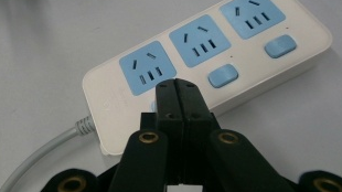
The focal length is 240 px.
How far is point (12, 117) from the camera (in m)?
0.220
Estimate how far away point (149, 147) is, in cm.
6.6
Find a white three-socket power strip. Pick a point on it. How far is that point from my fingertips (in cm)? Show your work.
Where the fingertips would meet: at (168, 98), depth ≈ 11.2 cm
White three-socket power strip: at (203, 59), depth ≈ 16.4 cm
Ahead = object depth − fingertip depth = 16.4 − 11.2 = 5.2 cm
Right of the fingertips ≈ 2.8 cm
Down from the fingertips ≈ -2.3 cm
Total distance = √(ahead² + right² + down²) = √(5.2² + 2.8² + (-2.3)²) = 6.3 cm
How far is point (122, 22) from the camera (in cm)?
23.3
